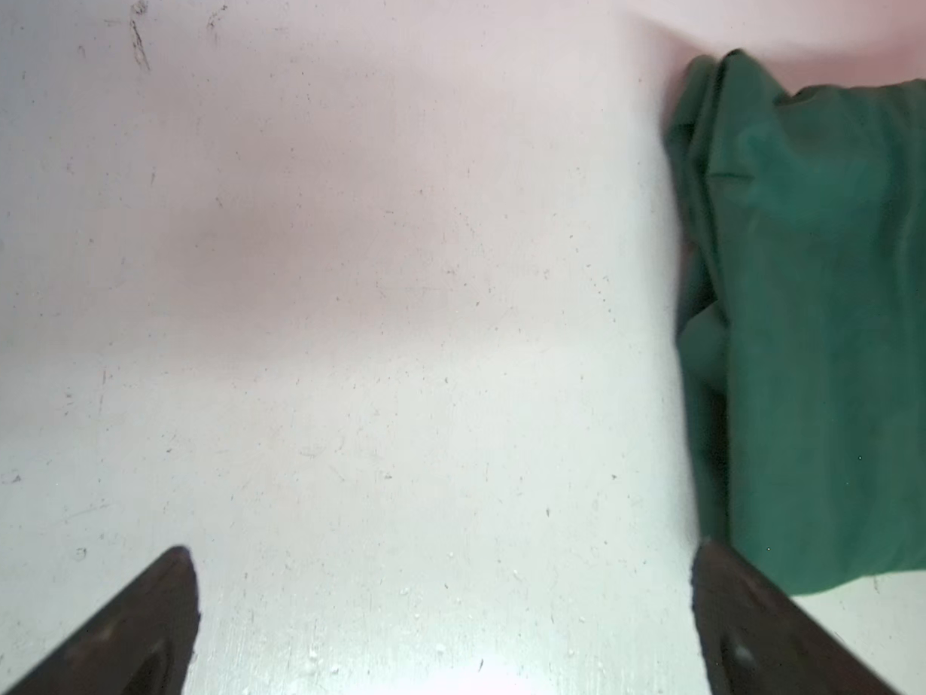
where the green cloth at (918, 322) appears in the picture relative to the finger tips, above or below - above
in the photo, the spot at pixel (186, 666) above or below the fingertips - below
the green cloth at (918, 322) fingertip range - 29.7 centimeters
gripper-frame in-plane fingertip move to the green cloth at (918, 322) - 24.8 centimeters right, then 4.1 centimeters down
